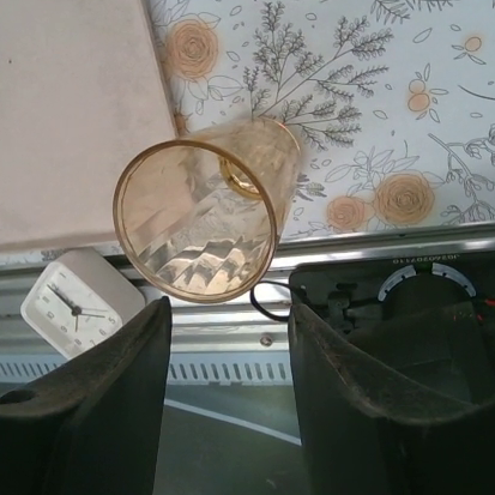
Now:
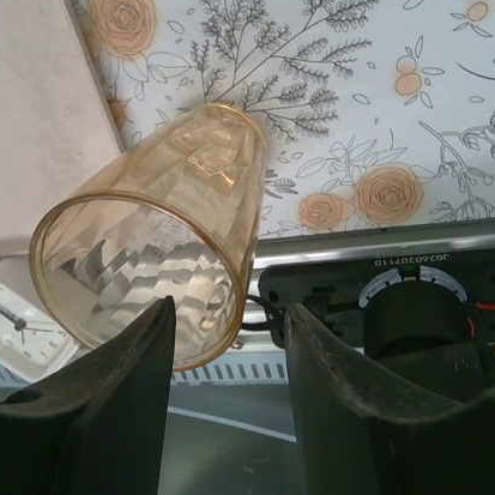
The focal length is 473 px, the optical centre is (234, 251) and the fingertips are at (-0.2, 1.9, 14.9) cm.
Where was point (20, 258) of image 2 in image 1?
[85, 249]
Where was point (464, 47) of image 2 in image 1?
[463, 72]
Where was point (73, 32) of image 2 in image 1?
[153, 59]
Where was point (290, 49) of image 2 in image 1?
[323, 74]
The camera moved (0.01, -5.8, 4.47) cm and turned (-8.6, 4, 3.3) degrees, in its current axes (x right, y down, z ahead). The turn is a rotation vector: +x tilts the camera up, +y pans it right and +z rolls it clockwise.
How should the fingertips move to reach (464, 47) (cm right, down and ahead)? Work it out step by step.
Same point in image 1: (463, 72)
Lens distortion: small
With the camera's turn undone = (463, 72) rotated by (8.6, -4, -3.3) degrees = (425, -20)
Disparity in y = -20 − 47 = -67 px
Pixels from centre = -20 − 251 = -271 px
Depth = (focal length × move down − pixels from centre × move ahead) / disparity = (473 × (-5.8) − (-271) × 4.47) / (-67) = (-2743.4 − (-1211.37)) / (-67) = -1532.03 / (-67) = 22.9 cm
Right of the camera = (x − centre x) × depth / focal length = (464 − 234) × 22.9 / 473 = 11.1 cm
Down from the camera = (y − centre y) × depth / focal length = (47 − 251) × 22.9 / 473 = -9.9 cm
From the fingertips = (right, down, depth) − fingertips = (11.1, -9.9, 22.9) − (-0.2, 1.9, 14.9) = (11.3, -11.8, 8.0) cm
Between the fingers? no
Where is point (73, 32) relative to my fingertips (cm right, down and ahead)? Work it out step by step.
Same point in image 1: (153, 59)
Lens distortion: small
With the camera's turn undone = (153, 59) rotated by (8.6, -4, -3.3) degrees = (97, -27)
Disparity in y = -27 − 32 = -59 px
Pixels from centre = -27 − 251 = -278 px
Depth = (focal length × move down − pixels from centre × move ahead) / disparity = (473 × (-5.8) − (-278) × 4.47) / (-59) = (-2743.4 − (-1242.66)) / (-59) = -1500.74 / (-59) = 25.4 cm
Right of the camera = (x − centre x) × depth / focal length = (73 − 234) × 25.4 / 473 = -8.6 cm
Down from the camera = (y − centre y) × depth / focal length = (32 − 251) × 25.4 / 473 = -11.8 cm
From the fingertips = (right, down, depth) − fingertips = (-8.6, -11.8, 25.4) − (-0.2, 1.9, 14.9) = (-8.4, -13.7, 10.5) cm
Between the fingers? no
